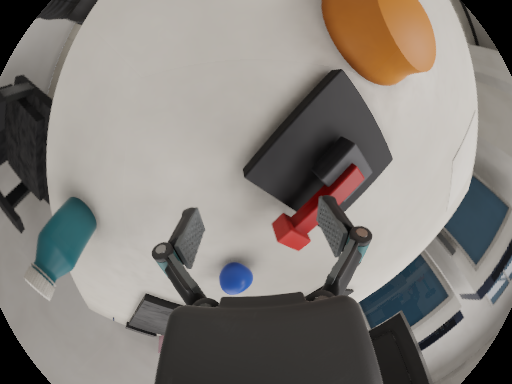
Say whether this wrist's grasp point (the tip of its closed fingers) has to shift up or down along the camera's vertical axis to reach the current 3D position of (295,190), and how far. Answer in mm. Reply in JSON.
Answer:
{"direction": "up", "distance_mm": 19}

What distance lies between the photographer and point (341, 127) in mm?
144

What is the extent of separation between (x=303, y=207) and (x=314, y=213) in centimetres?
1.4

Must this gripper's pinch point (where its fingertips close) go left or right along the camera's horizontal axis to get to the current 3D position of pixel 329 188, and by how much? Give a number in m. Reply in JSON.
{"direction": "right", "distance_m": 0.066}

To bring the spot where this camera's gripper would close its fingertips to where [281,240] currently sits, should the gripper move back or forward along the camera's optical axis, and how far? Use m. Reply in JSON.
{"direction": "forward", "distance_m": 0.023}

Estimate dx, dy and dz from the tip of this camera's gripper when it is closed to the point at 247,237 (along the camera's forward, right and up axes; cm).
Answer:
(9.9, -1.5, -4.7)

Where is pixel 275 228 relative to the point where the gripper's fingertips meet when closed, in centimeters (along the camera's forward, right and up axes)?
(3.6, 1.7, -2.0)

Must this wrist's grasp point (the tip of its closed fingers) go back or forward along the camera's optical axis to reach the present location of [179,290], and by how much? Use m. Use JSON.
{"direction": "back", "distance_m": 0.062}

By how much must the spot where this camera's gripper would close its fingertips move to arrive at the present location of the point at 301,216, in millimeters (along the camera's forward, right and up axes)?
(25, 42, -6)

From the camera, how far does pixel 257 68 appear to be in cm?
12.4

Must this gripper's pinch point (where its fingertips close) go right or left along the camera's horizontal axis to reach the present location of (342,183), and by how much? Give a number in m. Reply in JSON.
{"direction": "right", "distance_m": 0.076}

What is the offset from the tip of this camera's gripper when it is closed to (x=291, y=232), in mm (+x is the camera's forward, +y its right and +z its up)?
(19, 31, -21)

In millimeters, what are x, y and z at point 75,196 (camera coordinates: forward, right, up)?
(152, -276, -7)

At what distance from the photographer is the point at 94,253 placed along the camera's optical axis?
0.22m

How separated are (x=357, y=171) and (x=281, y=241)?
3.89 inches

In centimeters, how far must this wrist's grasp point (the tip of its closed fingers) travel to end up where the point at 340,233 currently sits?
6.5

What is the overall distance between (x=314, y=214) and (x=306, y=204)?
1.4 centimetres

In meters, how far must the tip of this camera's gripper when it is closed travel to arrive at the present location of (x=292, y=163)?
0.06

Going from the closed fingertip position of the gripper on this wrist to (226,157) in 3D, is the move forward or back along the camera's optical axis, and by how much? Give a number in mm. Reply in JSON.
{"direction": "forward", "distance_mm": 32}

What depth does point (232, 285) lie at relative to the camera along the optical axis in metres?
0.22
